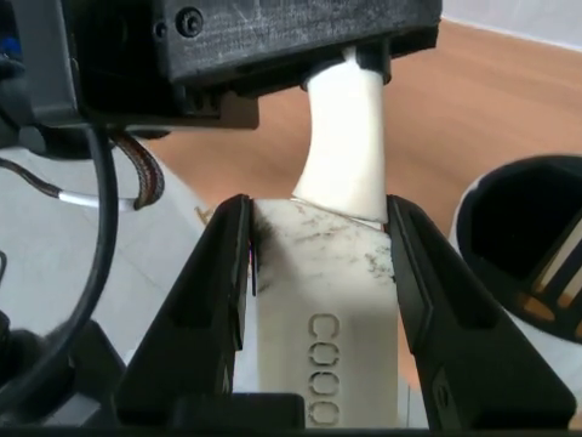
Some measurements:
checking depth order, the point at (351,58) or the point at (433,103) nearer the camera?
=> point at (351,58)
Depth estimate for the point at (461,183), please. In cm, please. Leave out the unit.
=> 54.9
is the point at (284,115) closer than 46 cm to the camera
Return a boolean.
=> false
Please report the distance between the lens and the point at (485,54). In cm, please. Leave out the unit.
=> 72.2
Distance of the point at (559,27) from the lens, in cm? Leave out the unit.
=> 63.8
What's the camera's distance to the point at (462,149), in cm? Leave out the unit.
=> 58.9
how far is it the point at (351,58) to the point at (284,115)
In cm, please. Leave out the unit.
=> 63.7
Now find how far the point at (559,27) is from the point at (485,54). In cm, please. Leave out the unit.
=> 11.6
